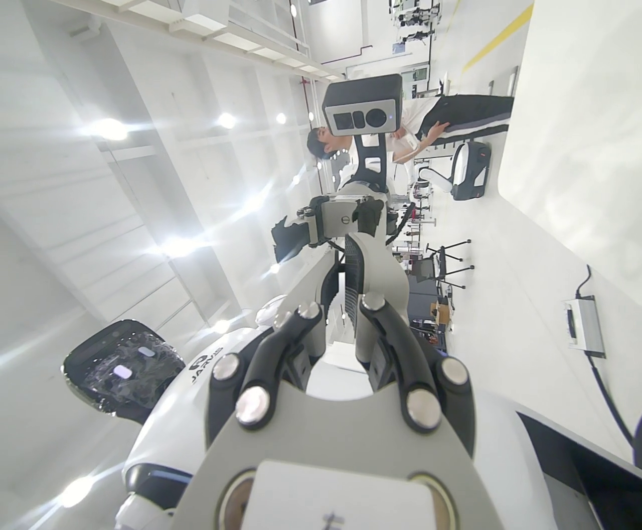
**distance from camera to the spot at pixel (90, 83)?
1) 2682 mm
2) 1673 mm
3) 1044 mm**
1

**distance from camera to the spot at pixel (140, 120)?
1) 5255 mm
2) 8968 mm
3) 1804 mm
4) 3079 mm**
4

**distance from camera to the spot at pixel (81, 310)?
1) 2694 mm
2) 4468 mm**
1

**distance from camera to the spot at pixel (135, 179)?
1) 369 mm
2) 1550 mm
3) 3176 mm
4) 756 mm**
3

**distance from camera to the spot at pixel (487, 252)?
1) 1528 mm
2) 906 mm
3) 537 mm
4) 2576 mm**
4

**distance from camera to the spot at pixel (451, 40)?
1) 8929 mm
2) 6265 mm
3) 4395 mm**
3

